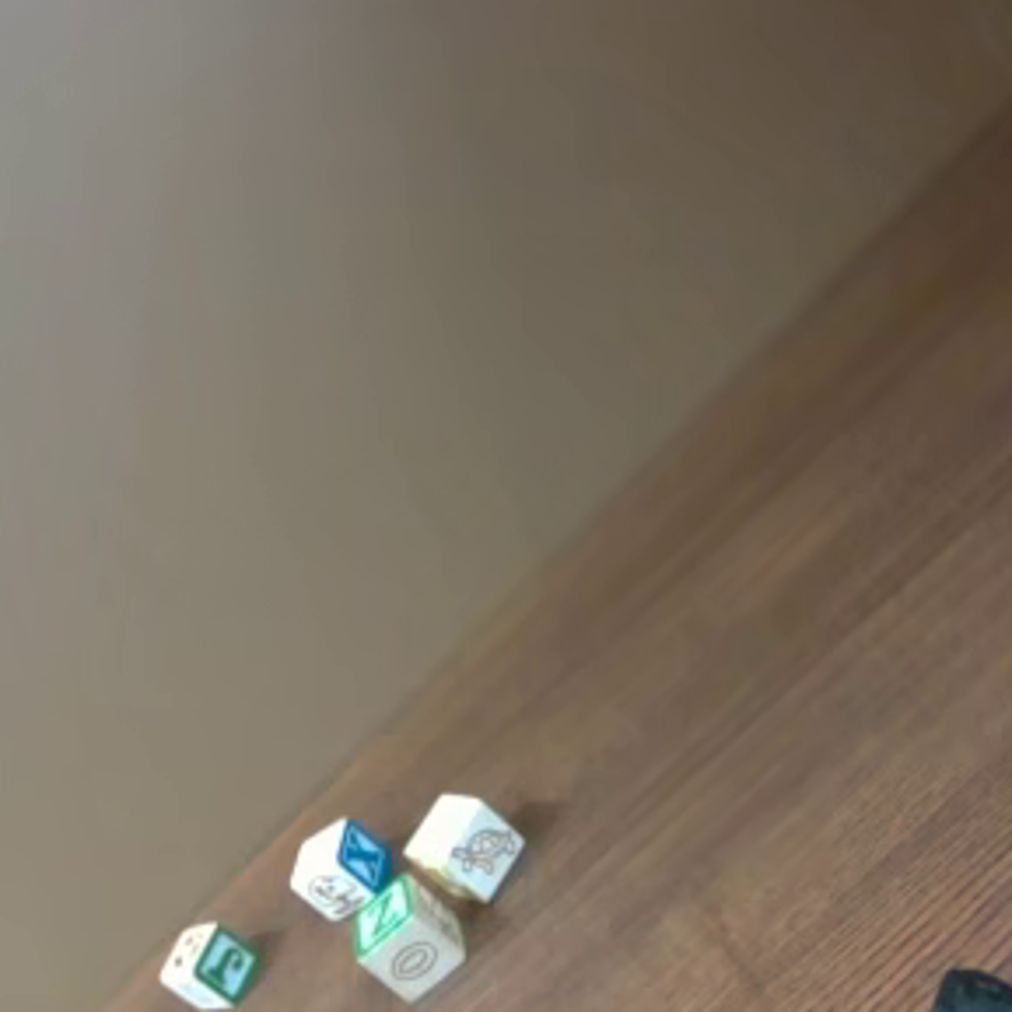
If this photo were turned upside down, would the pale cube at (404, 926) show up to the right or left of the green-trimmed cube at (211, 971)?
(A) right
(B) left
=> B
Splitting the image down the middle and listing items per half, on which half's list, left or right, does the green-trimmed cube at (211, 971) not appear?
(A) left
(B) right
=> B
